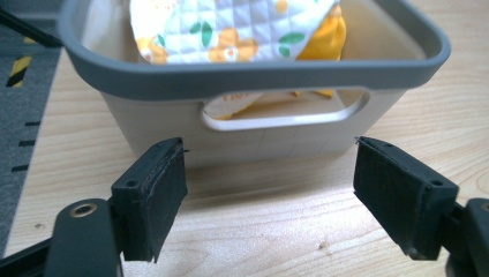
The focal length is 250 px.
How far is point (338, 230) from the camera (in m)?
0.16
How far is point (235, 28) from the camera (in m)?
0.14
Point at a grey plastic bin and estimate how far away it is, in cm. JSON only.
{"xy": [396, 51], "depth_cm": 16.6}
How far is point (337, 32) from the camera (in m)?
0.18
